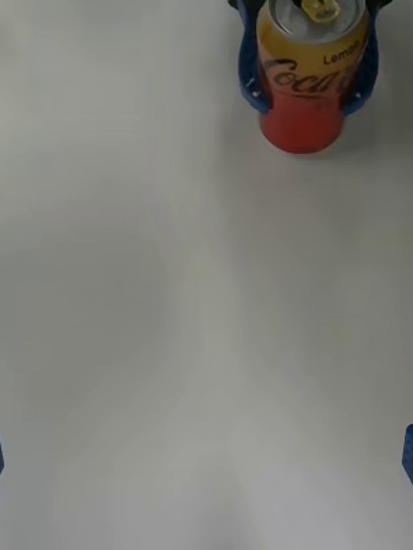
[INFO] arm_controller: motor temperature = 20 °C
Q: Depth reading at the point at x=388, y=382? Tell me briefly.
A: Somewhere near 33.5 centimeters.
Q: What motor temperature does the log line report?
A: The log line reports a motor temperature of 20 °C.
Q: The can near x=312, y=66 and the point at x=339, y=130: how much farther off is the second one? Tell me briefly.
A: 8.4 centimeters behind.
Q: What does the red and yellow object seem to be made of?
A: It seems to be made of thin metal, probably aluminium.
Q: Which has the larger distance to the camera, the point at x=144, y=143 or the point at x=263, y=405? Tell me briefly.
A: The point at x=144, y=143.
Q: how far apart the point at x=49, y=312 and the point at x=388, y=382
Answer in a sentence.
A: It's about 22.6 centimeters.
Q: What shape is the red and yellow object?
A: A cylinder
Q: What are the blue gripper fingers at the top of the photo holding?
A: A Coca-Cola lemon can
